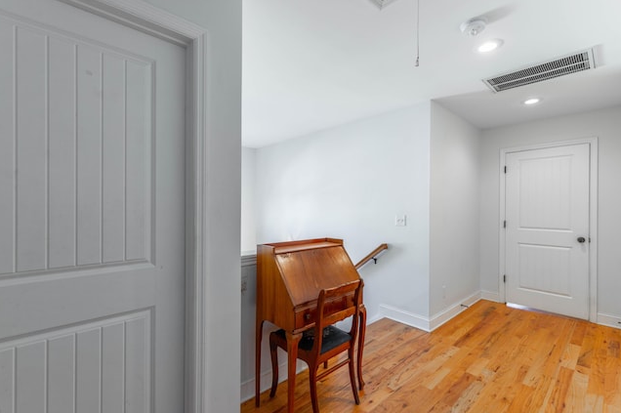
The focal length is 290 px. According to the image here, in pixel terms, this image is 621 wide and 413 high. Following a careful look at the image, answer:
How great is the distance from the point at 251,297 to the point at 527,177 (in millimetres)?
3708

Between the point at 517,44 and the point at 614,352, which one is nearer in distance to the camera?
the point at 517,44

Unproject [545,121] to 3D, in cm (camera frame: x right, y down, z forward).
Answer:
(286, -104, 359)

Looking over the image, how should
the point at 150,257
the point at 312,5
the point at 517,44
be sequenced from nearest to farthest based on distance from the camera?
the point at 150,257
the point at 312,5
the point at 517,44

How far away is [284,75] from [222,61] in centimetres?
120

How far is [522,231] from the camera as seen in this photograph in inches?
148

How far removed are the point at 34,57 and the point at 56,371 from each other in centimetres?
113

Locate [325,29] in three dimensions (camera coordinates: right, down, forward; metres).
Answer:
(0.09, -1.11, 1.84)

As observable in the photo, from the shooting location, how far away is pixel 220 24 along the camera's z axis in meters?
1.39

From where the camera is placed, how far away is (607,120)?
3210 mm

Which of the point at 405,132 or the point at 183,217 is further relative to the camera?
the point at 405,132

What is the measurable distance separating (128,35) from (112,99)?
11.0 inches

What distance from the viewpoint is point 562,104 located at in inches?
123

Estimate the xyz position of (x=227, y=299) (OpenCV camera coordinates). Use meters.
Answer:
(-0.41, 0.45, 1.42)

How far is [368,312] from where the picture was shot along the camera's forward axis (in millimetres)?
3620

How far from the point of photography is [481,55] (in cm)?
215

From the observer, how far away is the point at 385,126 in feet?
11.3

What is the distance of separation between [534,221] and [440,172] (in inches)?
60.9

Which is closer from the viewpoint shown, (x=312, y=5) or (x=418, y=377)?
(x=312, y=5)

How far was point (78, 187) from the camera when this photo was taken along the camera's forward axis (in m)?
1.11

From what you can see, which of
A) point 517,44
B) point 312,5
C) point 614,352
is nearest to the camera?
point 312,5

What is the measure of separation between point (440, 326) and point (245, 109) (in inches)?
128

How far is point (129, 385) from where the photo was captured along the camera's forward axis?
1224mm
